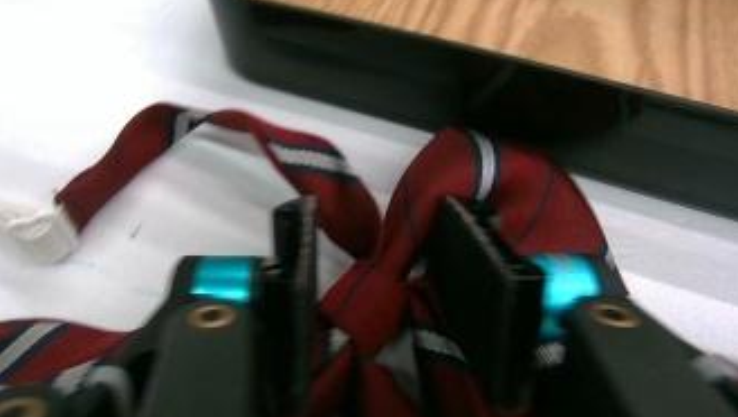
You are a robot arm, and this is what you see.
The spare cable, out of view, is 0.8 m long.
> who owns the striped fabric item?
Can't tell from the photo
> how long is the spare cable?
The spare cable is 0.8 m long.
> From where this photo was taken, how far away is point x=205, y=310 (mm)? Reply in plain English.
I'd say 63 mm.
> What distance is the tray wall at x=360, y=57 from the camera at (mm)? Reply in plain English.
Close to 124 mm.
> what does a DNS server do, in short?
Translates domain names to IP addresses
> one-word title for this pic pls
Necktie
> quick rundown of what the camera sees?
A dark red tie-like piece of fabric with navy and silver stripes lies on a white surface, with two dark gripper fingers around its bunched-up part. A white clip-like piece is at one end of the fabric. Behind it is a black-sided object with a wood-grain top or interior.
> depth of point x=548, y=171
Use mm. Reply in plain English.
112 mm.
